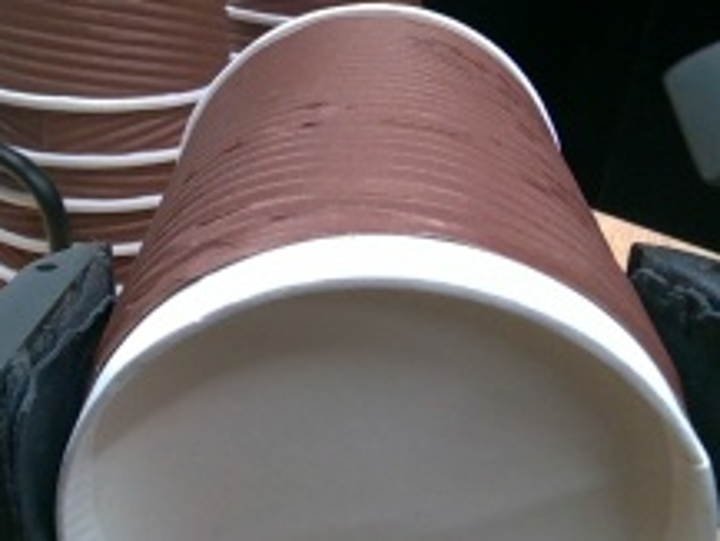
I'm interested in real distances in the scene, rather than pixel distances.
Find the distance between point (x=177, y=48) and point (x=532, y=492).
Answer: 17 cm
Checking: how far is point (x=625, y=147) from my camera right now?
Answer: 116 cm
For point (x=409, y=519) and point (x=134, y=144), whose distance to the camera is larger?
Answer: point (x=134, y=144)
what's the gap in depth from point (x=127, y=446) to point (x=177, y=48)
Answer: 13 cm
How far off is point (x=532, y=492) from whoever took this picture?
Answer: 7 cm
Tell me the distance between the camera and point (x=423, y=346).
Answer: 7 cm
